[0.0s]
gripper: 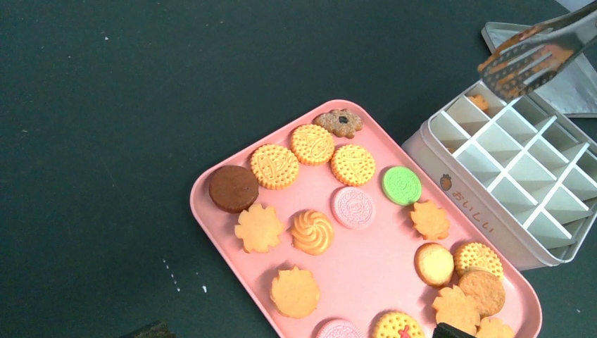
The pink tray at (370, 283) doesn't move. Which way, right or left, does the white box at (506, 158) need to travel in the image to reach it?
left

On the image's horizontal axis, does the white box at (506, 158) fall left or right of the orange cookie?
right

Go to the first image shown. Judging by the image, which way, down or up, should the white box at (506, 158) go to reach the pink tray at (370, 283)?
down

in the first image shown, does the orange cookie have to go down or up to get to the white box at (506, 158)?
up

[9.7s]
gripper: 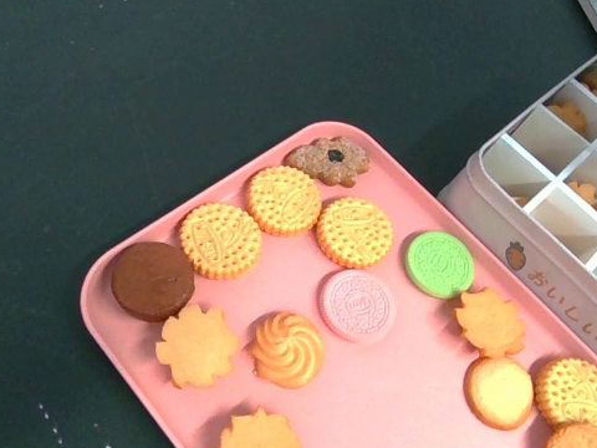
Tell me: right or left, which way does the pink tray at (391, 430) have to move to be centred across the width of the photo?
left

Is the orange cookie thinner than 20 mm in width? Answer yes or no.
no

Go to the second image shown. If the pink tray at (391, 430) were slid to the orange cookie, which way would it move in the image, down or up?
up

